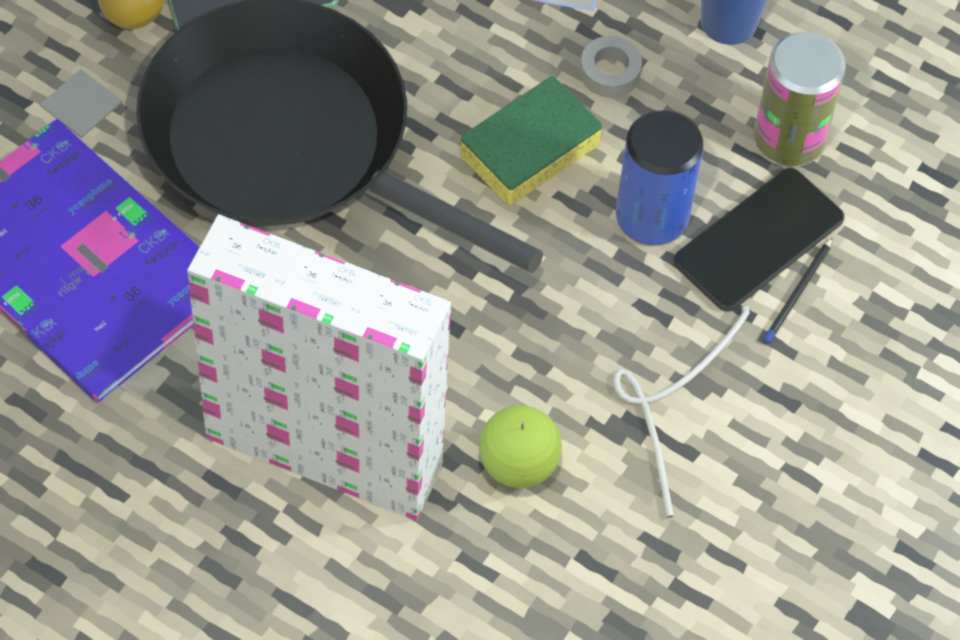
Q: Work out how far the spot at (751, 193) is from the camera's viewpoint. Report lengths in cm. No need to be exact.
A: 241
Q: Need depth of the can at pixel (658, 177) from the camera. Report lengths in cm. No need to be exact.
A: 228
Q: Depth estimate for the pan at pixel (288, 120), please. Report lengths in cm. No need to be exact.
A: 243
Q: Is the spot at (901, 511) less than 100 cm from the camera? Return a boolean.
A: False
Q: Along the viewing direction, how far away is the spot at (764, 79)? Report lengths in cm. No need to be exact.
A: 248
